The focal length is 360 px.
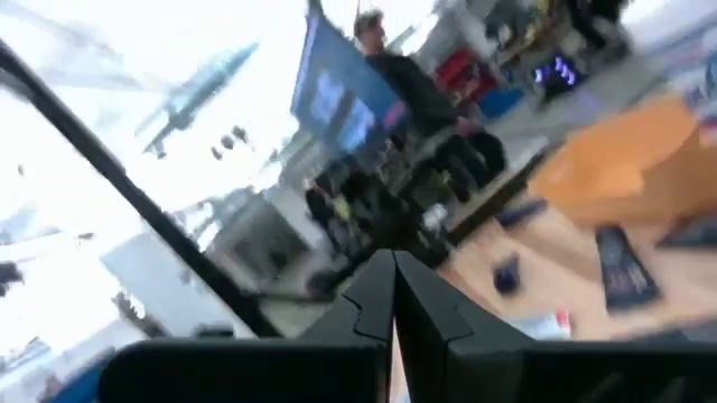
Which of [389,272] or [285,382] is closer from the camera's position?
[285,382]

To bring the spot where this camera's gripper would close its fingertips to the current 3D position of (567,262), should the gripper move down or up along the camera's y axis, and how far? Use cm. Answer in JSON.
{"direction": "down", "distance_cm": 5.6}

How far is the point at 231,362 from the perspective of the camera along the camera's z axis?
3.5 cm

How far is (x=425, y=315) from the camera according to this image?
7.0 cm

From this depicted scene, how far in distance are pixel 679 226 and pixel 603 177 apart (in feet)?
0.56

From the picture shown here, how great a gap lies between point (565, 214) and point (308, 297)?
52.6 cm

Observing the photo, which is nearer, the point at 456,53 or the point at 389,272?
the point at 389,272

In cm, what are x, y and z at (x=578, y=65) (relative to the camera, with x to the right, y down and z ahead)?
(295.3, -185.2, 485.3)

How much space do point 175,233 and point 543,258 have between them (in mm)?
686

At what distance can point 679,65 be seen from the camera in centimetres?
25.5

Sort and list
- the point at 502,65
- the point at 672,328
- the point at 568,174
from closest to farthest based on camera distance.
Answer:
the point at 672,328
the point at 568,174
the point at 502,65

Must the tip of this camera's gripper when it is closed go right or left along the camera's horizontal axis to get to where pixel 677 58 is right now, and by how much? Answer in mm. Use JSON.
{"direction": "right", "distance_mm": 213}

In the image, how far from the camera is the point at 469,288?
0.58 meters

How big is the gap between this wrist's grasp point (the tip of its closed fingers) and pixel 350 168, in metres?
0.55

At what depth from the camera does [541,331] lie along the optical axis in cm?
38.7

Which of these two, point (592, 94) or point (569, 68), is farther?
point (569, 68)

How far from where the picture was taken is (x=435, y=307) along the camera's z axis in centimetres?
7.0

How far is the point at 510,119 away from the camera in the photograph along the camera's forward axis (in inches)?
217.86

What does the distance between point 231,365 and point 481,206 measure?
81.7cm

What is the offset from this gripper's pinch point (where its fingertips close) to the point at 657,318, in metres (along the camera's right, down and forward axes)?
(0.240, 0.079, 0.194)

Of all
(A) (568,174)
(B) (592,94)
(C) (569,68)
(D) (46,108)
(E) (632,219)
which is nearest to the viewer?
(E) (632,219)

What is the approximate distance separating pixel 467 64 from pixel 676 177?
603.6cm

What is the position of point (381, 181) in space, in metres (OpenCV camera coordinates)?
(0.041, -0.038, 0.662)

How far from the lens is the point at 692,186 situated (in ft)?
1.10

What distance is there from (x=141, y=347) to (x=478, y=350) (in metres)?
0.04

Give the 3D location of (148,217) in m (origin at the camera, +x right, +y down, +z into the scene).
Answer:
(-0.434, 0.030, 0.745)

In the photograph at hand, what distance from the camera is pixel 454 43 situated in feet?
18.61
